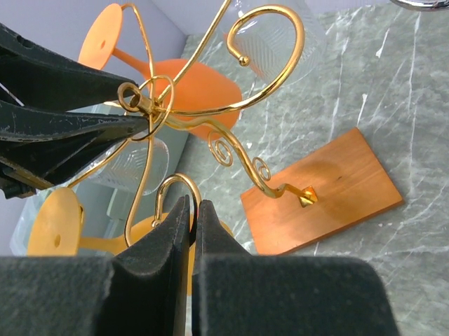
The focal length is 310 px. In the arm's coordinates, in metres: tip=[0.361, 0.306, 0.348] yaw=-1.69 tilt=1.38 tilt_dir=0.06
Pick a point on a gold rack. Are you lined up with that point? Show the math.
Gold rack: pixel (149, 106)
Spot straight below the gripper: (382, 267)
Gap right in the image ≈ -0.053 m
Gap up in the image ≈ 0.086 m
Image right, in the arm's axes = (cos(yaw), sin(yaw)) = (cos(-1.69), sin(-1.69)) = (-0.119, -0.993)
Image up, in the arm's axes = (-sin(yaw), cos(yaw)) = (0.993, -0.119)
Move = gap right * image right + gap up * image up = -0.053 * (-0.119, -0.993) + 0.086 * (0.993, -0.119) = (0.092, 0.042) m
Target = tip + move = (0.361, 0.306) + (0.092, 0.042) = (0.453, 0.348) m
Length of the move = sqrt(0.092^2 + 0.042^2) = 0.101 m
Lined up (within 0.02 m)? 0.101 >= 0.02, so no
